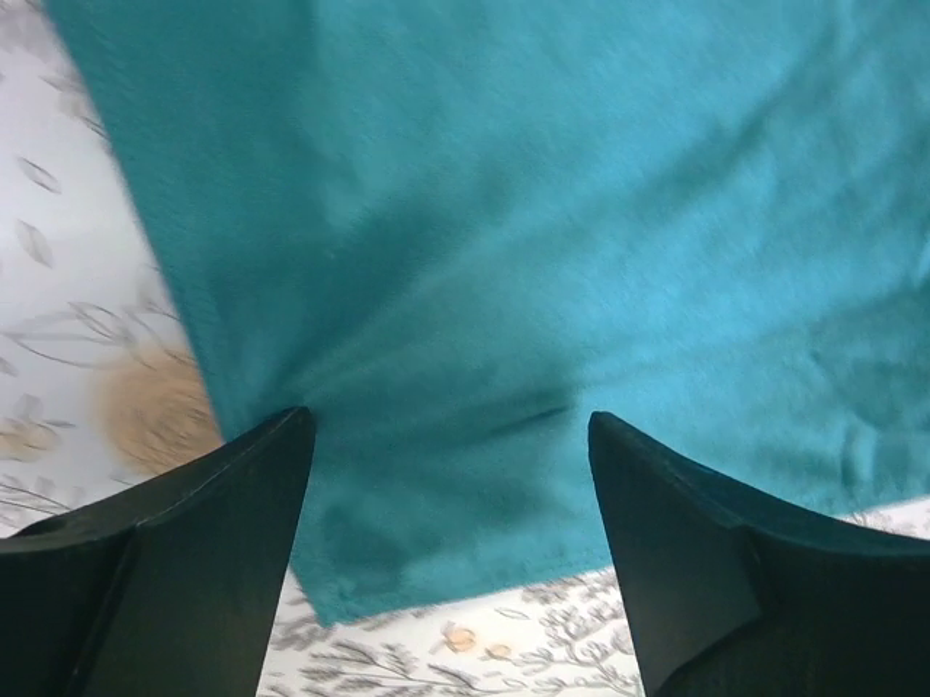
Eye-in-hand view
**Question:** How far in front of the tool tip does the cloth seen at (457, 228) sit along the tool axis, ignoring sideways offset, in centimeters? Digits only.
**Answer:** 2.2

